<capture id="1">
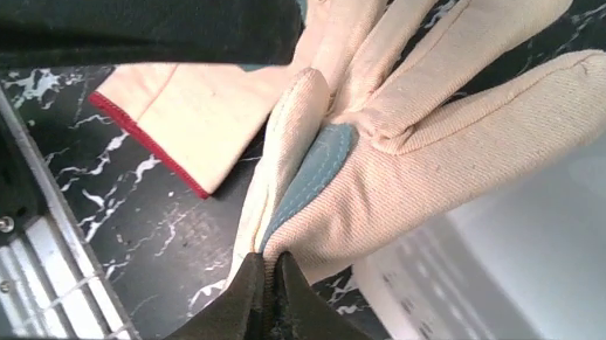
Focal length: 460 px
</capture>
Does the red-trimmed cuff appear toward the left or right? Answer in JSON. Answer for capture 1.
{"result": "left"}
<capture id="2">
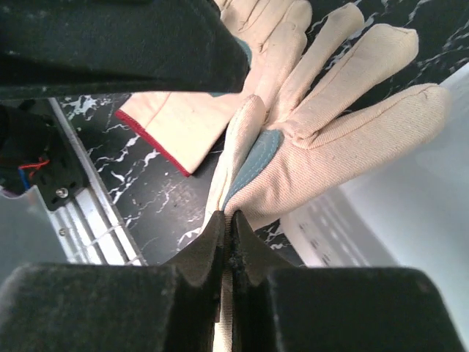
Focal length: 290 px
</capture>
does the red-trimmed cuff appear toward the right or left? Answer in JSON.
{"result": "left"}
